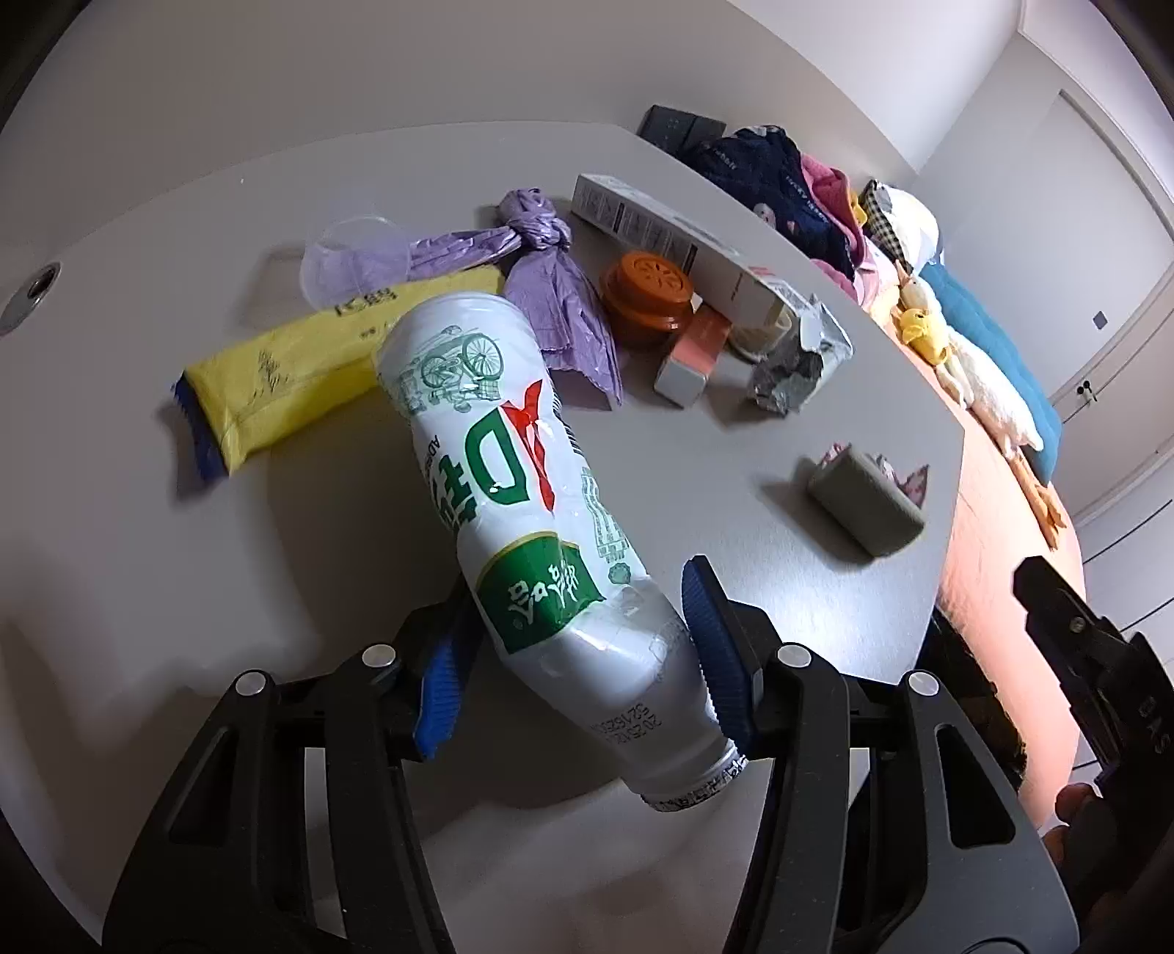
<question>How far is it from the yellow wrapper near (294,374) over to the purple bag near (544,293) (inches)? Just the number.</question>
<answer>4.0</answer>
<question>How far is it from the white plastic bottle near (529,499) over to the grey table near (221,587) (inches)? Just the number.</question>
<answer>3.9</answer>
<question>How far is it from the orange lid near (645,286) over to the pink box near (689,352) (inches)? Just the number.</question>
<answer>1.3</answer>
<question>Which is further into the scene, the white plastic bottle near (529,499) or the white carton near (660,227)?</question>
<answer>white carton</answer>
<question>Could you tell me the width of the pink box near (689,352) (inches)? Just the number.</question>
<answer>0.8</answer>
